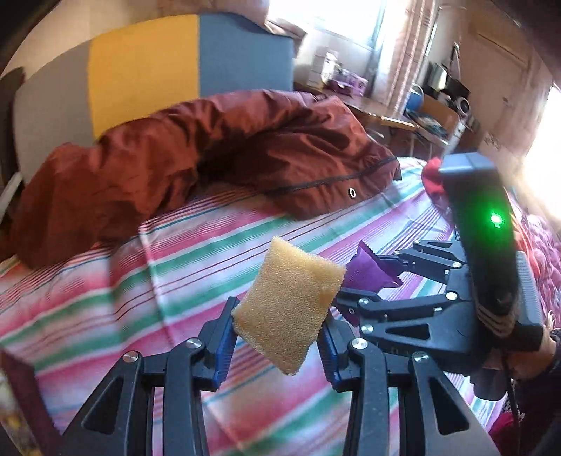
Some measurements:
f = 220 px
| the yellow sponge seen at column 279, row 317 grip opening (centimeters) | 3.8 |
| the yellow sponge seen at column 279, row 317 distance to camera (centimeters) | 9.6 |
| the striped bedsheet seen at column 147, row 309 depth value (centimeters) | 16.0 |
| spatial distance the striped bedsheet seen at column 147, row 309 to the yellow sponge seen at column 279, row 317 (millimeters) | 133 |
